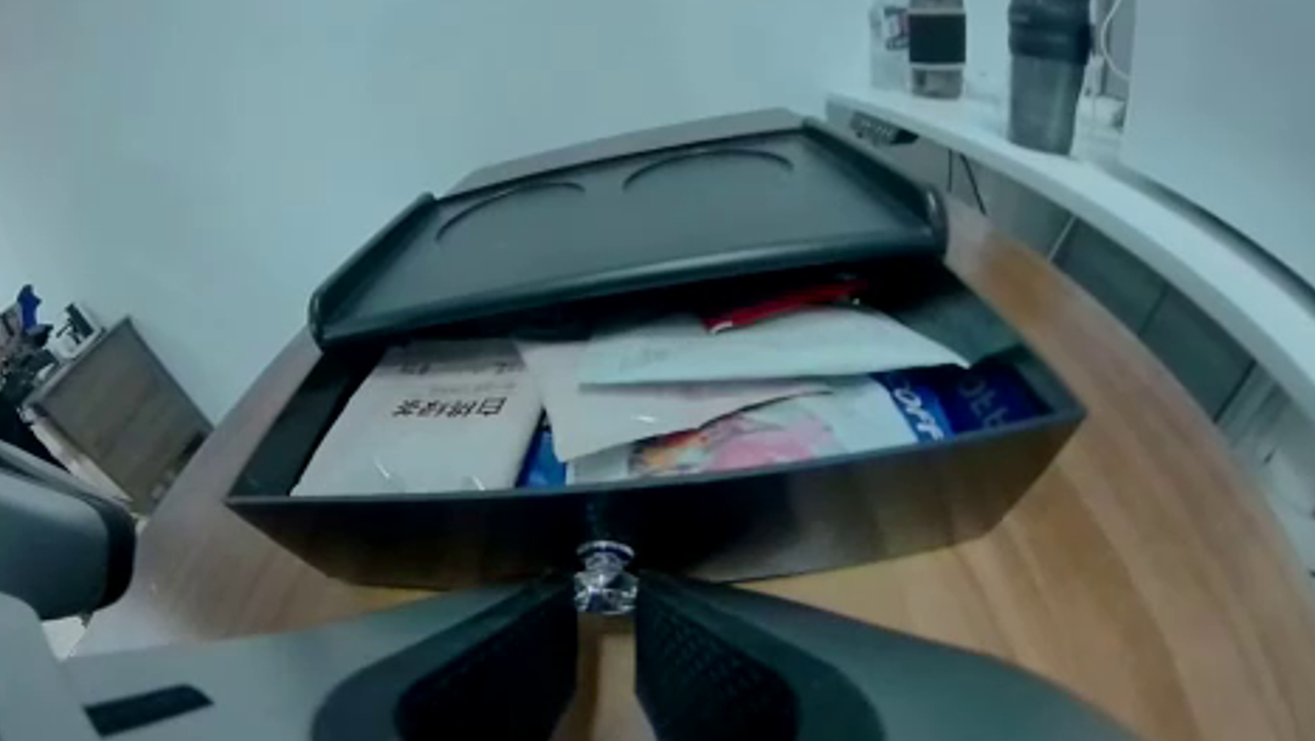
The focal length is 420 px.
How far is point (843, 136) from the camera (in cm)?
16.9
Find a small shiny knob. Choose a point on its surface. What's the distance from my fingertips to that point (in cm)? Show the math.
Where the fingertips would meet: at (577, 573), depth ≈ 10.7 cm
Small shiny knob: at (601, 576), depth ≈ 11.0 cm
Forward = object depth − fingertip depth = 11.0 − 10.7 = 0.3 cm
Right of the fingertips ≈ 0.6 cm
Down from the fingertips ≈ 0.2 cm
Total distance = √(forward² + right² + down²) = √(0.3² + 0.6² + 0.2²) = 0.7 cm
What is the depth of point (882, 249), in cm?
12.1
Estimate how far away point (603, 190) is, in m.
0.204
